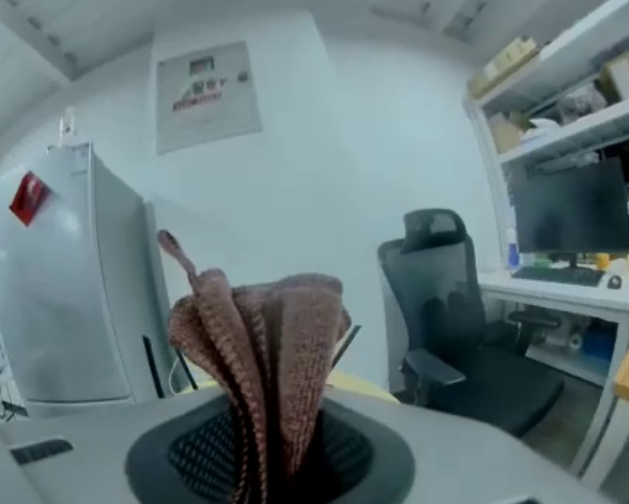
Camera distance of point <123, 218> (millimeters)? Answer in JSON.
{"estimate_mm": 663}
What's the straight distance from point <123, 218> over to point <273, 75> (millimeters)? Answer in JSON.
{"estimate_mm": 905}
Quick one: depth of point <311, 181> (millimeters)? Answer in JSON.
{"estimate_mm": 877}
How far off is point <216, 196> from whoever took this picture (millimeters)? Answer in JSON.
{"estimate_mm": 807}
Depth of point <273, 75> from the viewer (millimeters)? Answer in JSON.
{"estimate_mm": 866}
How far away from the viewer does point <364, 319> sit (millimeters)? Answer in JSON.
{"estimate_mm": 901}
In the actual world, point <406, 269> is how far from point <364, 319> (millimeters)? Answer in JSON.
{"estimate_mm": 275}
